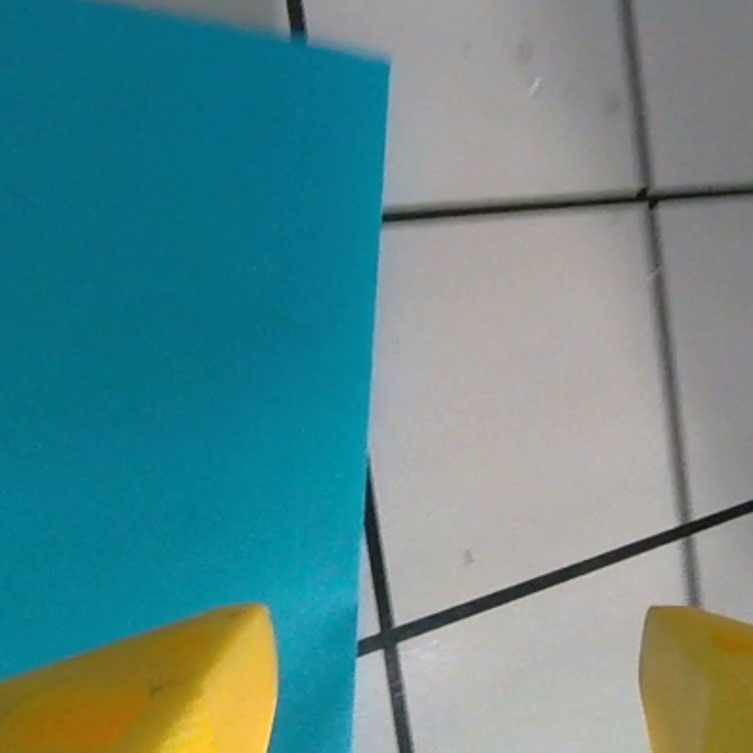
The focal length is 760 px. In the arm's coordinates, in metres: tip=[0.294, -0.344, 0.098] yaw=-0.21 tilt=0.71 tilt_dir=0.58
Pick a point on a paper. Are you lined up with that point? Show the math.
Paper: at (109, 237)
Going straight down, the gripper lands at: (252, 528)
Gap right in the picture: about -0.029 m
Gap up in the picture: about 0.061 m
Picture right, in the arm's axes = (cos(yaw), sin(yaw)) = (cos(-0.21), sin(-0.21)) = (0.978, -0.208)
Picture up, in the arm's axes = (-sin(yaw), cos(yaw)) = (0.208, 0.978)
Move = gap right * picture right + gap up * picture up = -0.029 * (0.978, -0.208) + 0.061 * (0.208, 0.978) = (-0.016, 0.066) m
Goal = tip + move = (0.294, -0.344) + (-0.016, 0.066) = (0.278, -0.278) m
Length of the move = sqrt((-0.016)^2 + 0.066^2) = 0.068 m
Lined up (within 0.02 m)? 0.068 >= 0.02, so no
